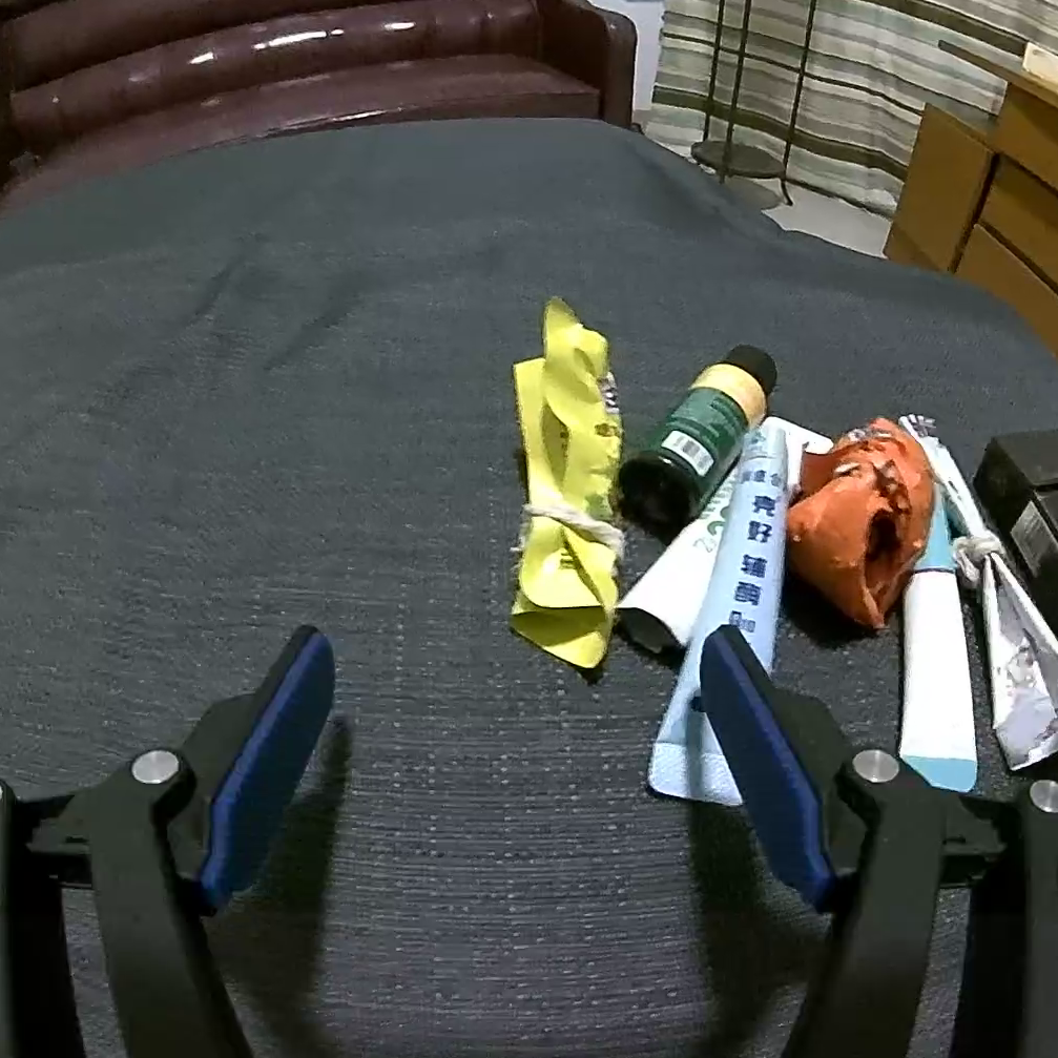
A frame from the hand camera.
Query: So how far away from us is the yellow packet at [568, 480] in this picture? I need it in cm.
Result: Around 15.3 cm.
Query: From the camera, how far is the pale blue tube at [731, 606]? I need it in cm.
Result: The pale blue tube at [731, 606] sits about 13.1 cm away.
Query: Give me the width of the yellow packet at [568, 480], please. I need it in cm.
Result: Just about 2.2 cm.
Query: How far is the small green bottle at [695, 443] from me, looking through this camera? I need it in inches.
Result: It's about 6.3 in away.
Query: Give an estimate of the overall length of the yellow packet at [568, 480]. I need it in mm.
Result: I'd guess 88 mm.
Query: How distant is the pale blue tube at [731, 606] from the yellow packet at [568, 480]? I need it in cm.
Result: Estimated: 4.8 cm.
